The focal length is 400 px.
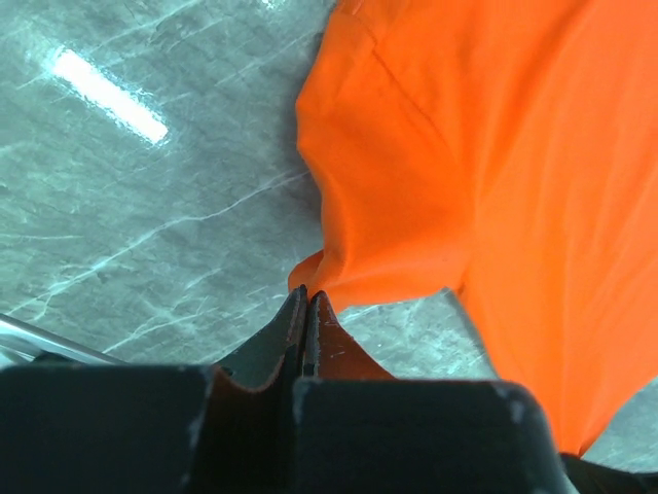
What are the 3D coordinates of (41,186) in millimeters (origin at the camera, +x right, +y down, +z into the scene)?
(-157, -34, 218)

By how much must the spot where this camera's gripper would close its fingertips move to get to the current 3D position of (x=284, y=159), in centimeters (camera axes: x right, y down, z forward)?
(-2.1, -7.3, 9.8)

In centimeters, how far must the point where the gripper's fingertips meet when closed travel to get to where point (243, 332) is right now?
17.2

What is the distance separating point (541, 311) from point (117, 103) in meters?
0.374

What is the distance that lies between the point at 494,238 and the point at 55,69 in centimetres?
30.5

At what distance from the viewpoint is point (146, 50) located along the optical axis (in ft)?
0.657

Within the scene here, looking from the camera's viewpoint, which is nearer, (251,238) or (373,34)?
(373,34)

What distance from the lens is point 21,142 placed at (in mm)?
206

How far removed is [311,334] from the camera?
0.102 metres

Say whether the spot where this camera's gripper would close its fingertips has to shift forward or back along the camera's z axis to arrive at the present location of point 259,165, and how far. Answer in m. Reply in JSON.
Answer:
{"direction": "forward", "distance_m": 0.096}

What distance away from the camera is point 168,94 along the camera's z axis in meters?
0.213

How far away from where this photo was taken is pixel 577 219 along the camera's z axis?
1.084 ft

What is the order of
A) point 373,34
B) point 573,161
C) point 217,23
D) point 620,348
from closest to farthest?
point 217,23
point 373,34
point 573,161
point 620,348

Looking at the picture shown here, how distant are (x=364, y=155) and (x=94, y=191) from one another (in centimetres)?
15.9

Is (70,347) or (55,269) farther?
(70,347)

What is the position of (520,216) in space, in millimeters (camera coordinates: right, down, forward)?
(153, -26, 317)

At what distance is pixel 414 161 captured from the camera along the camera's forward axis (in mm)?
264

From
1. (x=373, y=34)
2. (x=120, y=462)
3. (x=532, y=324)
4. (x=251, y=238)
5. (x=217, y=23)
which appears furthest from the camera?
(x=532, y=324)

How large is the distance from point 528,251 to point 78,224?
33.1 centimetres

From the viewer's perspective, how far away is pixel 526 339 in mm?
386

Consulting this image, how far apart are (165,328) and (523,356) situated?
334mm

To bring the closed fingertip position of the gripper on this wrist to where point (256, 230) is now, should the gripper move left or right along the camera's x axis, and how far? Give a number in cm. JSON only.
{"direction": "left", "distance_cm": 4.1}

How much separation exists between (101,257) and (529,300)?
345 millimetres

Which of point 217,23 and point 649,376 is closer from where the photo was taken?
point 217,23

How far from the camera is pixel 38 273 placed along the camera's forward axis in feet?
0.793

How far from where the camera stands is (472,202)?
0.968 ft

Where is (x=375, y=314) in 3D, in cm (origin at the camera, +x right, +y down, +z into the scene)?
(4.0, 5.3, 33.2)
